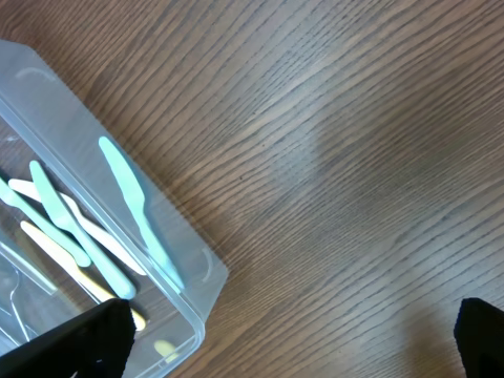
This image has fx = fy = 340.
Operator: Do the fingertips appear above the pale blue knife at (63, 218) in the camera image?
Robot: no
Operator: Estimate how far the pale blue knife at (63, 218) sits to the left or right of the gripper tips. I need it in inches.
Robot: 9.4 left
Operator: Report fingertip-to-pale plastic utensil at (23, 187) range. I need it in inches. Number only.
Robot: 15.2
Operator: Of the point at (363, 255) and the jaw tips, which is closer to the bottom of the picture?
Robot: the jaw tips
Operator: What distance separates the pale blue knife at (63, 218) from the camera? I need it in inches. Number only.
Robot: 14.0
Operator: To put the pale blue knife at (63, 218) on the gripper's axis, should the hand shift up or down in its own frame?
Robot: down
